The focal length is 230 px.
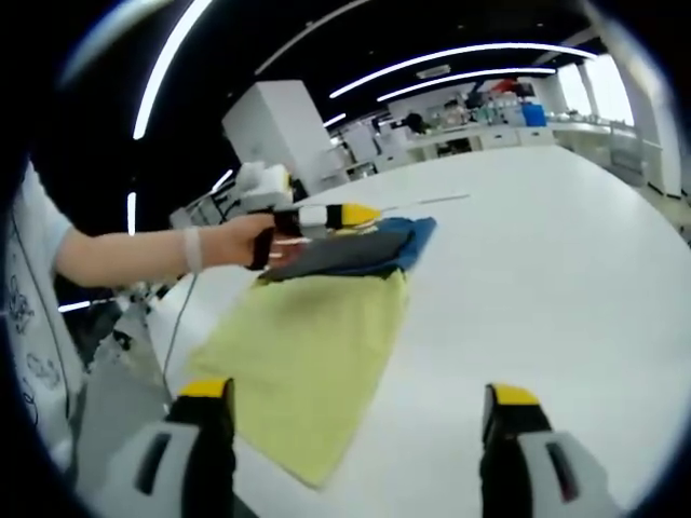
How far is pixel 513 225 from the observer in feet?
0.896

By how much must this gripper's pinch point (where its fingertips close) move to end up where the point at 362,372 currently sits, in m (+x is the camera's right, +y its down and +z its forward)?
(-0.006, 0.030, 0.063)

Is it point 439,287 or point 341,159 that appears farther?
point 341,159

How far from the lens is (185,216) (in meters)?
4.464

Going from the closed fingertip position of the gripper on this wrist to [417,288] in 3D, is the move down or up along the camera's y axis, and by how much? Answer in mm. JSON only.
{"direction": "up", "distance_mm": 42}

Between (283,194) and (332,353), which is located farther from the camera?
(283,194)

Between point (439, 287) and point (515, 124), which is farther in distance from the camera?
point (515, 124)

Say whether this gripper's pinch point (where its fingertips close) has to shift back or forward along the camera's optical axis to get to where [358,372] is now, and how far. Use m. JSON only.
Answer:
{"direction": "forward", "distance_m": 0.064}

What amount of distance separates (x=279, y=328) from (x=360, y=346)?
13.9 centimetres

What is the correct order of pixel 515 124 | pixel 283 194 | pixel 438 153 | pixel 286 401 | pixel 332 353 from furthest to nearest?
pixel 438 153, pixel 515 124, pixel 283 194, pixel 332 353, pixel 286 401

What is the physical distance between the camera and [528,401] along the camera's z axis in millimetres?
67

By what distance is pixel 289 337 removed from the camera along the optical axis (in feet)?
0.899

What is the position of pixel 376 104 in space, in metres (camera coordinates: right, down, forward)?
(0.562, -4.791, 4.908)

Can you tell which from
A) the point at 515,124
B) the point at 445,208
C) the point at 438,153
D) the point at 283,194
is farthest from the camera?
the point at 438,153

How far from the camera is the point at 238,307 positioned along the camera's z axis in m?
0.427

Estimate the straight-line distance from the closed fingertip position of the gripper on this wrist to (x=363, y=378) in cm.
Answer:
6.7

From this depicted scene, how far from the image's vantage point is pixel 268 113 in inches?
85.00

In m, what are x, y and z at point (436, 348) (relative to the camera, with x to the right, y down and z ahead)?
(0.070, 0.061, 0.182)

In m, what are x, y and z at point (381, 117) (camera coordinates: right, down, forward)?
(0.717, -4.470, 5.143)

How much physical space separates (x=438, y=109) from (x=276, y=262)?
6.580 metres

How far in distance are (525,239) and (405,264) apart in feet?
0.565

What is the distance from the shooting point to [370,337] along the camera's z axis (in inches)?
8.75

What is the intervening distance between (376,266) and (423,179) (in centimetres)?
49.4

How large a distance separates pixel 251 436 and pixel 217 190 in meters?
5.982

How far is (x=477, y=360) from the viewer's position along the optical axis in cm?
15.4

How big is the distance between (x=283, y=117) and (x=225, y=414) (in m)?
3.190

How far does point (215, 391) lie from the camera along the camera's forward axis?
0.079 meters
